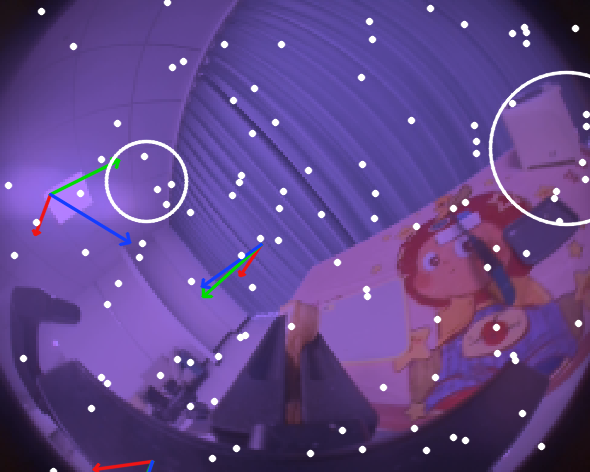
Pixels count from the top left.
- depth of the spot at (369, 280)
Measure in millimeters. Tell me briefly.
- Somewhere near 405 mm.
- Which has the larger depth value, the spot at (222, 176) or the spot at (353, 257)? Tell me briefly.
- The spot at (222, 176) is more distant.
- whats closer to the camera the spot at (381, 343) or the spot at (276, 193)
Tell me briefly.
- Pretty sure it's the spot at (381, 343).
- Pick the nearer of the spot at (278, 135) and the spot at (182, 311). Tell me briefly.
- Closer: the spot at (278, 135)
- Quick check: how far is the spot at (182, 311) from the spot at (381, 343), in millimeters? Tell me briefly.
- Estimated: 3764 mm.
